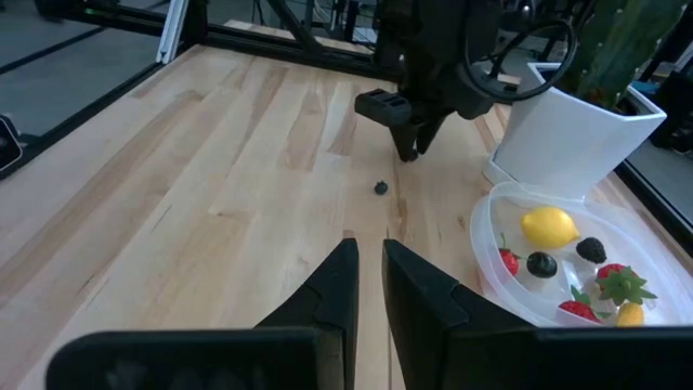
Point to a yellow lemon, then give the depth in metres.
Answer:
[549,228], 0.353 metres

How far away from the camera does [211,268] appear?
0.951ft

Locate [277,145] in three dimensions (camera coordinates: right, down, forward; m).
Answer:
(-0.082, -0.061, 0.440)

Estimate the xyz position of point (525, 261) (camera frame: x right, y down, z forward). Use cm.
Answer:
(18.1, 6.6, 35.1)

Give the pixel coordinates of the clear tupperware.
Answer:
[493,271]

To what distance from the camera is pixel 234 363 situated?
0.118 ft

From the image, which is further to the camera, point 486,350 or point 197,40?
point 197,40

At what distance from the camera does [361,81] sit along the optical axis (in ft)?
2.10

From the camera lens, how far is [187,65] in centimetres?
57.7

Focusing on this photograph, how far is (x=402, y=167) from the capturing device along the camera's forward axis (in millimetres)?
449

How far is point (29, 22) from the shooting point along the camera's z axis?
2.72 meters

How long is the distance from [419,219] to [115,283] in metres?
0.28

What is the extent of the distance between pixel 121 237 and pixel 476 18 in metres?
0.35

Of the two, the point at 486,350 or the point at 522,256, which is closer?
the point at 486,350

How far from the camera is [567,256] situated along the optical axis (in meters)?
0.37

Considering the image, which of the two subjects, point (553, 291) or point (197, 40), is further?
point (197, 40)

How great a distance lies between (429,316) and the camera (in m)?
0.07

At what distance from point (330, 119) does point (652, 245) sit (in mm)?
429

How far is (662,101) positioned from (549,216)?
3.71m
